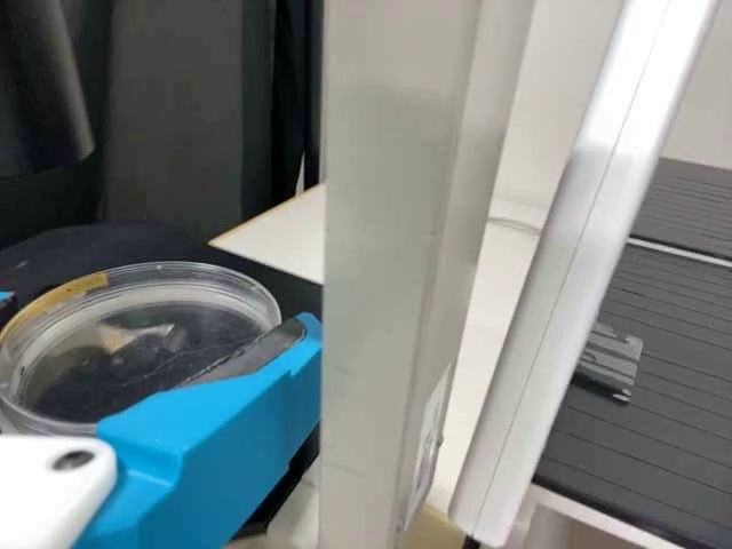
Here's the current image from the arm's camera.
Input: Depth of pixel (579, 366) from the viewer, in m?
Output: I'd estimate 0.251 m.
